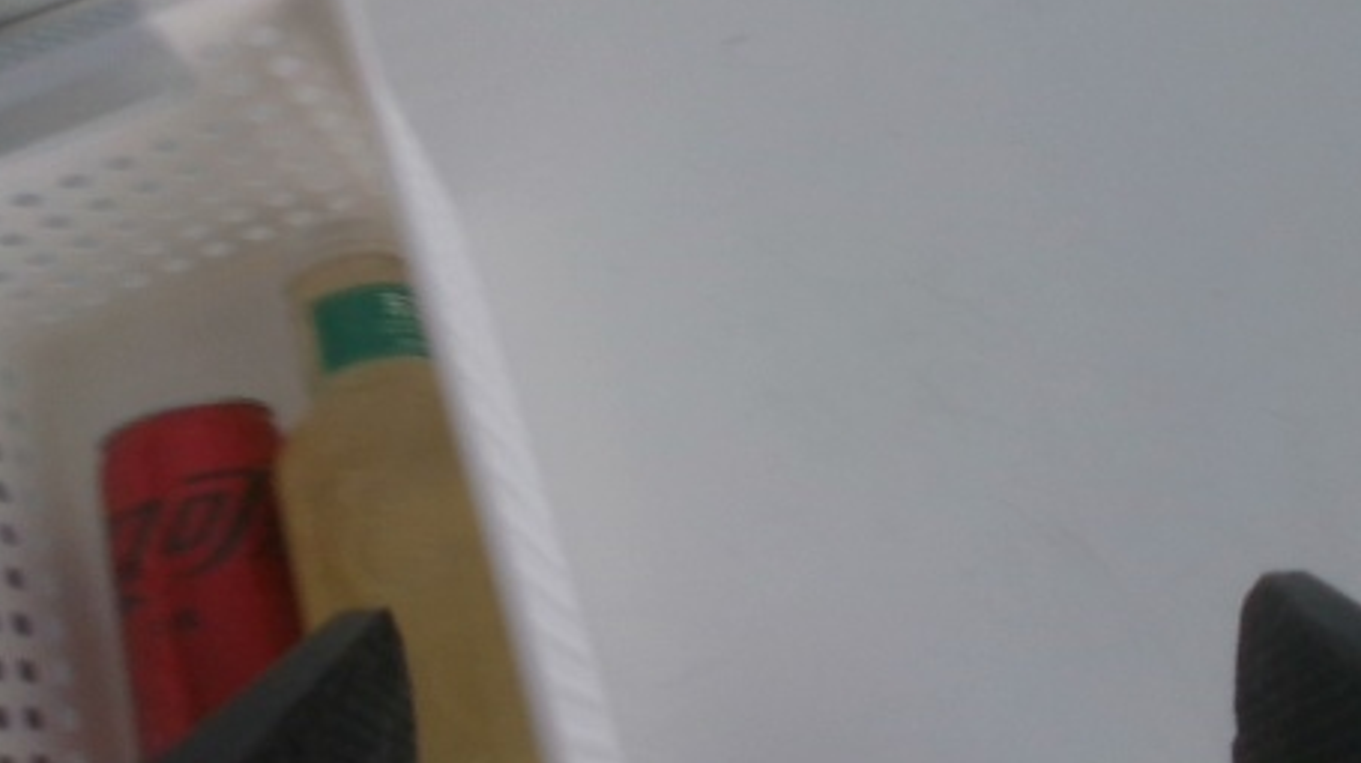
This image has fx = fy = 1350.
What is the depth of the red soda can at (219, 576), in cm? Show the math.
Real size ≈ 4.9 cm
Edge pixels: (115, 587), (288, 569)
Size in the image = √((288 - 115)² + (587 - 569)²) = 174 px
Depth = focal length · real size / size in the image = 1350 · 4.9 / 174 = 38.0 cm
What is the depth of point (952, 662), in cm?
44.4
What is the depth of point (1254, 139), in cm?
48.8
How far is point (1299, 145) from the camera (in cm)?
48.6
